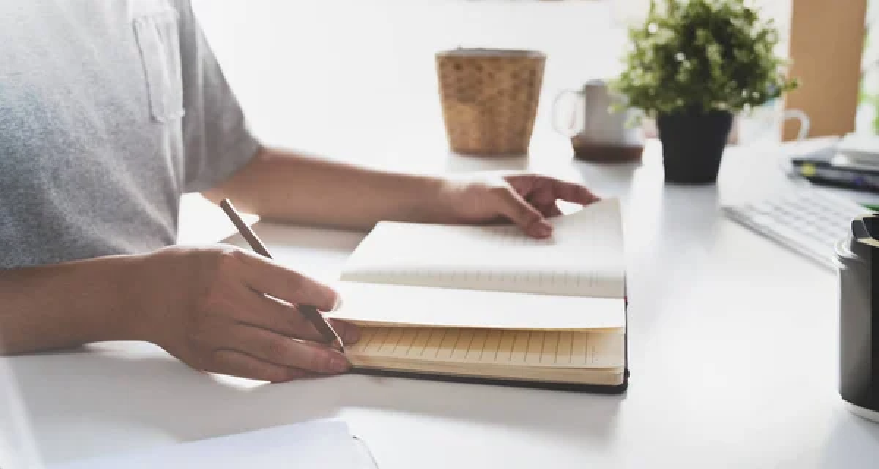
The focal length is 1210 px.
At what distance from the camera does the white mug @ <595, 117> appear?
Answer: 150.6 centimetres
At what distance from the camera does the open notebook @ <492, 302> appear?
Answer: 91.2 centimetres
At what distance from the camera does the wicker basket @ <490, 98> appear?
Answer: 151.7 centimetres
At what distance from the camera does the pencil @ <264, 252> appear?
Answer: 91.9 centimetres
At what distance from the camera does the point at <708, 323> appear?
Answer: 94.2 centimetres
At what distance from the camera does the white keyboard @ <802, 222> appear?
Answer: 116.2 centimetres
